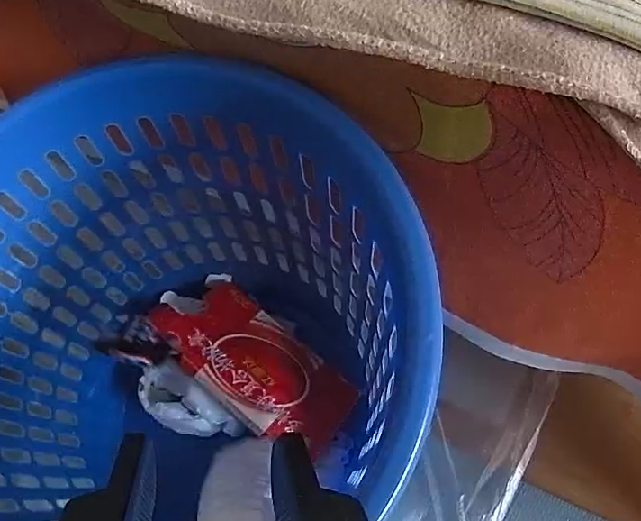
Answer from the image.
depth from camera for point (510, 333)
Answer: Depth: 11.2 in.
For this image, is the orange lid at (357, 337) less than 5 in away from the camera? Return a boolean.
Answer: I can't spot any orange lid.
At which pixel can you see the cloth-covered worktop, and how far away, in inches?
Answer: (584, 247), 7.8 in
